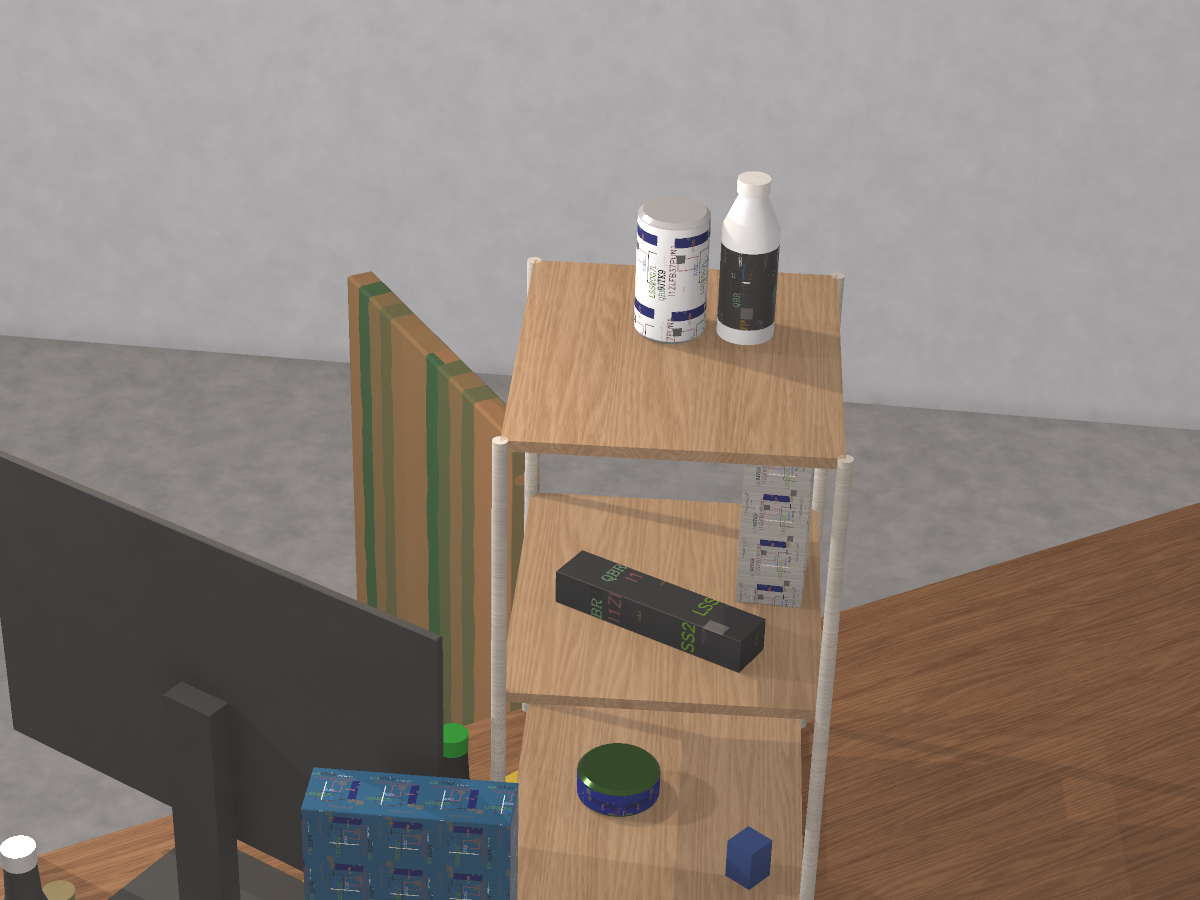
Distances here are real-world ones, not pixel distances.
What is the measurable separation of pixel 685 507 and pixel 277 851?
55.4 cm

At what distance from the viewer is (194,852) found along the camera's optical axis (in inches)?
90.62

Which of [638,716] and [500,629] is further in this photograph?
[638,716]

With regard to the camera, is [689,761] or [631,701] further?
[689,761]

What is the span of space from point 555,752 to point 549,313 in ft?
1.744

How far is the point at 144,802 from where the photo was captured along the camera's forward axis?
398.2cm

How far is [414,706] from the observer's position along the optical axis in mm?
2077

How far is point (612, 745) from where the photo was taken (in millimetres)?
2560

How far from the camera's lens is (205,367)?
17.116 ft

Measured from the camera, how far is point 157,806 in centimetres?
397.5

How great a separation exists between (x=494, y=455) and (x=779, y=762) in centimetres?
64.6

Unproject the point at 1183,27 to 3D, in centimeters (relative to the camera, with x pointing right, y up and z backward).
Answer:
(109.9, 79.6, -466.9)

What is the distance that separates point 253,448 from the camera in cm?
493.8

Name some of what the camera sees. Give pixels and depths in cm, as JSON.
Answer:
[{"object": "bottle", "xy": [749, 264], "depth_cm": 222.8}, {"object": "block", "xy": [748, 857], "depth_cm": 240.7}]

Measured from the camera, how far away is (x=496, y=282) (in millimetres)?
5113

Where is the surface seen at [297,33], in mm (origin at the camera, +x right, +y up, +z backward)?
(-596, 820, -4883)

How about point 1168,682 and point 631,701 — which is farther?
point 1168,682

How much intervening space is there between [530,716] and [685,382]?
0.587 m
